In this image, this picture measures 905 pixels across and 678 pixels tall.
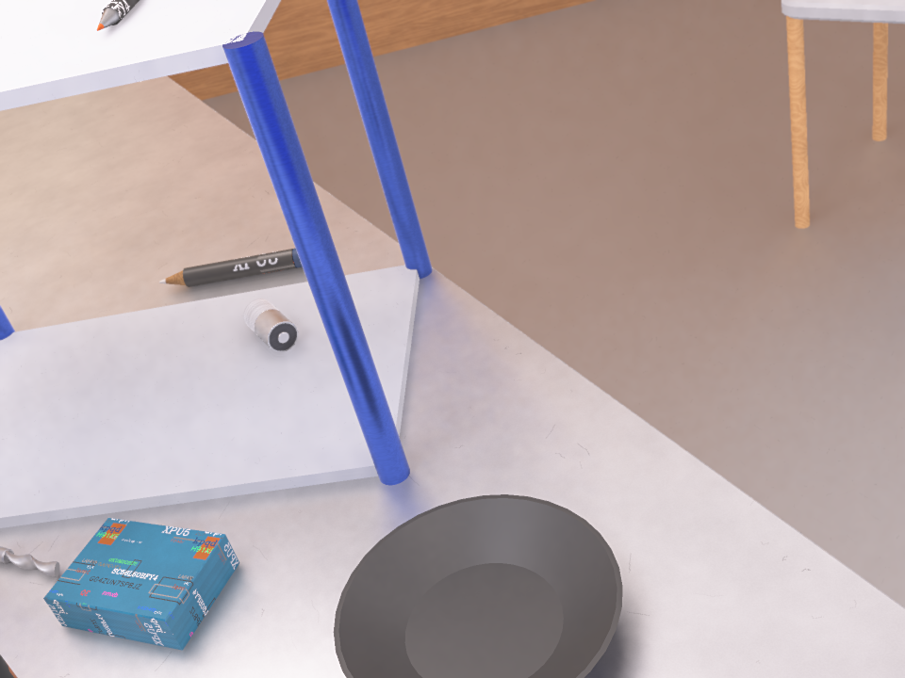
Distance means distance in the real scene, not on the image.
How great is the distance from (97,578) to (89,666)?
50 mm

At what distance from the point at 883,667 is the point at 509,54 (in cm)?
288.5

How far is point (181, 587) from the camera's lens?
60.7 centimetres

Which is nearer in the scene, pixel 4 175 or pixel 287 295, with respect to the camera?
pixel 287 295

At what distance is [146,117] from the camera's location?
1.360 m

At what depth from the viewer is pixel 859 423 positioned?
1.606 m

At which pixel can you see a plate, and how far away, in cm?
(482, 595), 58.2 cm

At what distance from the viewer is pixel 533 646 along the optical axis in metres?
0.547

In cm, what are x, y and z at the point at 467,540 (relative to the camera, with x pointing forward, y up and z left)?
(60.8, -11.7, -0.9)

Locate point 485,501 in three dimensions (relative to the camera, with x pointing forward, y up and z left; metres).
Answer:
(0.613, -0.095, -0.019)

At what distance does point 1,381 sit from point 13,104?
0.399 metres

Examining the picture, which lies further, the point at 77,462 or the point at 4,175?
the point at 4,175

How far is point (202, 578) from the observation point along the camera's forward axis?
61.7 cm

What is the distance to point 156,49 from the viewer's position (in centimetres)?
53.9

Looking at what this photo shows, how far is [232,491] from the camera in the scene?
703mm

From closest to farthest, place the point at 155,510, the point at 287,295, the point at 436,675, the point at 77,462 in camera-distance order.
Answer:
the point at 436,675 < the point at 155,510 < the point at 77,462 < the point at 287,295

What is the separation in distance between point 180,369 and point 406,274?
0.199 m

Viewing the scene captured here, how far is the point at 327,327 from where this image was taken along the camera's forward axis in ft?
1.998
